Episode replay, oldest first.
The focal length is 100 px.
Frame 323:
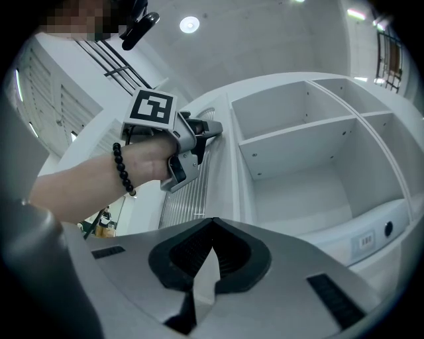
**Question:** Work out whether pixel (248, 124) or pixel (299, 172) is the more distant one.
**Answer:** pixel (248, 124)

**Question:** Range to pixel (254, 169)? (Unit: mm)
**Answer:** 352

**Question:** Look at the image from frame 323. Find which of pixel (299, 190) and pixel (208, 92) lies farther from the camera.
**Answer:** pixel (208, 92)

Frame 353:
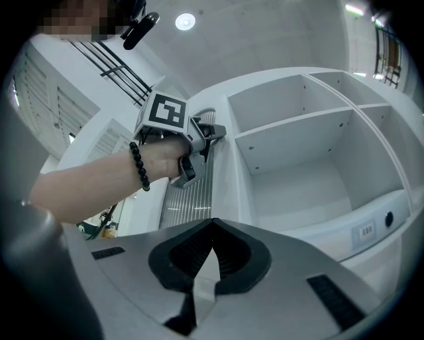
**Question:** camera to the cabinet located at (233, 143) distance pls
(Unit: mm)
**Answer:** 254

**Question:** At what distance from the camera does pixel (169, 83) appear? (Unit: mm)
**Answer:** 2460

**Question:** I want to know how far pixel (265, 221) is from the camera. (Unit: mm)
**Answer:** 329

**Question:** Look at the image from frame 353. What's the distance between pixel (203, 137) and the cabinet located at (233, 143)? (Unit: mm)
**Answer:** 117

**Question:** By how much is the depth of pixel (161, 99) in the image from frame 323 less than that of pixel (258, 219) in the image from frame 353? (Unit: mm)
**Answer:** 230

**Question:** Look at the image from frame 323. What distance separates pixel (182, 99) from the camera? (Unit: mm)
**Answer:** 4019

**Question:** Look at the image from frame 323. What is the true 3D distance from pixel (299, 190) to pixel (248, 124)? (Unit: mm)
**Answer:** 419

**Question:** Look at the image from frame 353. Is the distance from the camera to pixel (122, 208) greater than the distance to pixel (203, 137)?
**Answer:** Yes

